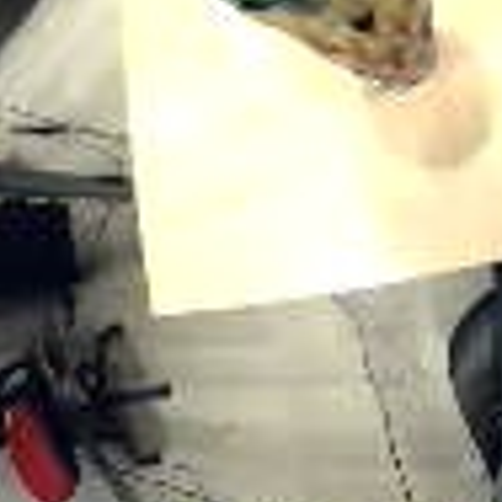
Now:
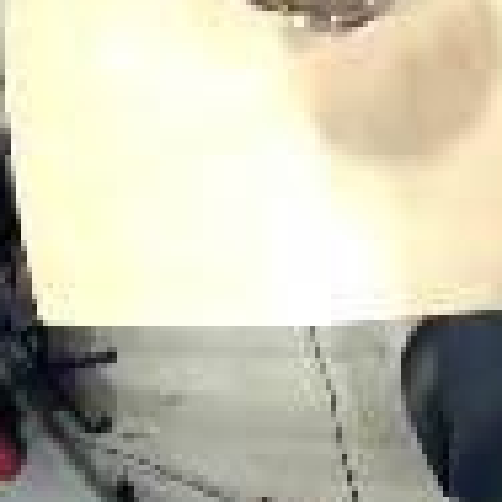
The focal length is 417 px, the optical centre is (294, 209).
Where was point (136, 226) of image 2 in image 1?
[257, 230]
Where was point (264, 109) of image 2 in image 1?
[359, 142]
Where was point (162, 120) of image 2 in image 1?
[281, 151]
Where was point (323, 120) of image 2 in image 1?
[400, 147]
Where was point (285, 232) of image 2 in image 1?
[376, 223]
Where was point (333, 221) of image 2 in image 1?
[409, 212]
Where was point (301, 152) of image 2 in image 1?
[386, 168]
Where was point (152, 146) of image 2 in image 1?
[272, 170]
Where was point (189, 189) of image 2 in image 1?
[303, 199]
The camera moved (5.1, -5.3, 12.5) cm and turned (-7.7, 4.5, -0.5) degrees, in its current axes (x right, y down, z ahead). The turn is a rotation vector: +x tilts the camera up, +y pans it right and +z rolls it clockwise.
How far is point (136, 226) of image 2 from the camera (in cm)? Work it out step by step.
Match in image 1: (257, 230)
Lens distortion: too large to triangulate
Depth by eye ≈ 32.3 cm
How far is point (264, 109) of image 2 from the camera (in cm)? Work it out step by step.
Match in image 1: (359, 142)
Lens distortion: small
Corrected for the turn = (359, 142) rotated by (7.7, -4.5, 0.5) degrees = (328, 84)
Shift in x = 328 − 264 = 64 px
Pixels from centre = 328 − 294 = 34 px
Depth = (focal length × move right − pixels from centre × move ahead) / shift = (417 × 5.1 − 34 × 12.5) / 64 = (2126.7 − 425) / 64 = 1701.7 / 64 = 26.6 cm
